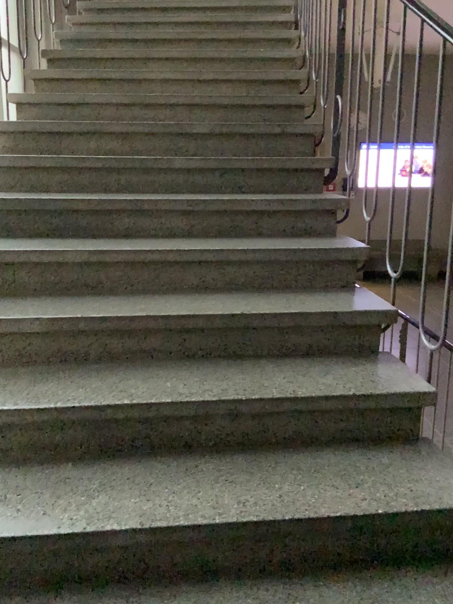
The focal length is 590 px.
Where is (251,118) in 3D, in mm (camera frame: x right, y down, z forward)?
(129, -935, 2967)

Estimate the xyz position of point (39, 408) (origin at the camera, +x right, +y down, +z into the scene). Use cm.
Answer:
(-49, 28, 152)

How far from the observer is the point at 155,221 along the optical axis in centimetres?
238

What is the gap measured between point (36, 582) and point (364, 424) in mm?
921

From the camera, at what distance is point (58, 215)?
235 centimetres

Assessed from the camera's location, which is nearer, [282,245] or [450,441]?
[450,441]

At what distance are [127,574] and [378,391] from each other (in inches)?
31.3

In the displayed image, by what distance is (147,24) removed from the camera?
13.4 ft

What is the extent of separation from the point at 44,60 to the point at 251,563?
10.5 ft

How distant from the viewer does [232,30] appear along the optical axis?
3.93m

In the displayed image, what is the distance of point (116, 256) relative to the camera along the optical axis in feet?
6.89

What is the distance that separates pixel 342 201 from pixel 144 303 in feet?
3.28

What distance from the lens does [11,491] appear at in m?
1.40

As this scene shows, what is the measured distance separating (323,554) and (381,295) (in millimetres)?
1007

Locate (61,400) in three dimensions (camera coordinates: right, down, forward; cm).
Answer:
(-44, 26, 155)

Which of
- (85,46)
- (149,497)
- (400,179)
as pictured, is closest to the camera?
(149,497)

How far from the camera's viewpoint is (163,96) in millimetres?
3159

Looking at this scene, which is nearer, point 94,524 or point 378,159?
point 94,524

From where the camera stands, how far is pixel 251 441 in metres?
1.62

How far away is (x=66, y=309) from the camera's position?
185 centimetres

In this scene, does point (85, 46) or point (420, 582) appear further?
point (85, 46)

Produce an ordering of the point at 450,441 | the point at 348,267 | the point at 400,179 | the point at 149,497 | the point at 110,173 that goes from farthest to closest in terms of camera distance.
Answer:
the point at 110,173, the point at 348,267, the point at 400,179, the point at 450,441, the point at 149,497

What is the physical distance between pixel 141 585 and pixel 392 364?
3.27ft
